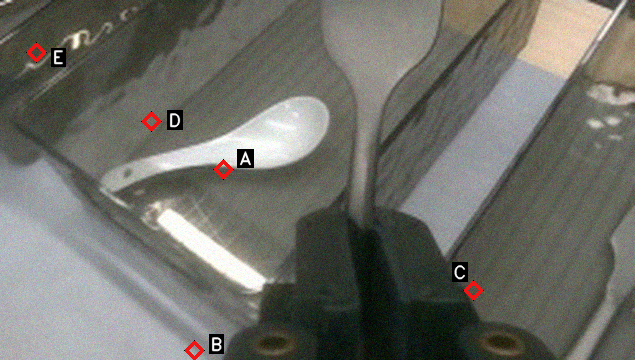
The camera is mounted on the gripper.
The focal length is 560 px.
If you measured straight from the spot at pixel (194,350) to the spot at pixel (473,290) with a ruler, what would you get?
approx. 14.0cm
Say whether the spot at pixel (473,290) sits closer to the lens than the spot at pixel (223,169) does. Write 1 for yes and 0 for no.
1
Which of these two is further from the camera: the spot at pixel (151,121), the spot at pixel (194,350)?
the spot at pixel (151,121)
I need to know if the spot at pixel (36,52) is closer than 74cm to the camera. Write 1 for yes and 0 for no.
1
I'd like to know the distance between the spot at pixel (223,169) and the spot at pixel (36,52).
approx. 11.7cm
